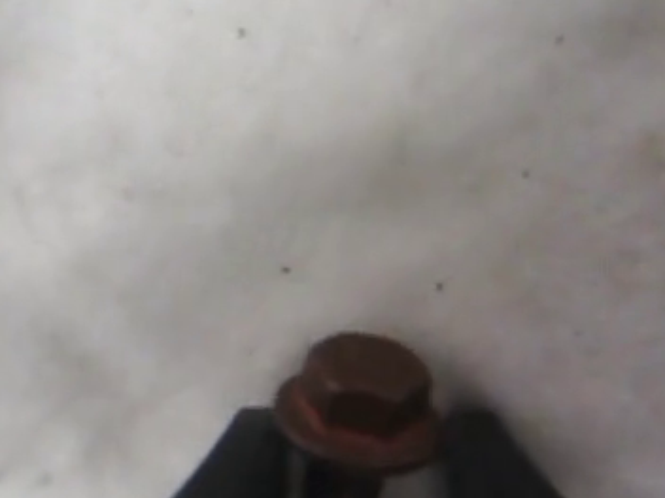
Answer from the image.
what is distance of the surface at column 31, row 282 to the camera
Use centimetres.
12.8 centimeters
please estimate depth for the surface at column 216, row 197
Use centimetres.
11.9 centimeters
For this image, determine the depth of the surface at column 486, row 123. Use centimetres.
10.9 centimeters
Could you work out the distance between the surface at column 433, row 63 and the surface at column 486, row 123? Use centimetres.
1.0 centimeters
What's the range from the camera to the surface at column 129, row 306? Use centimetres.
12.5 centimeters
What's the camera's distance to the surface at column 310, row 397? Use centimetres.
11.0 centimeters
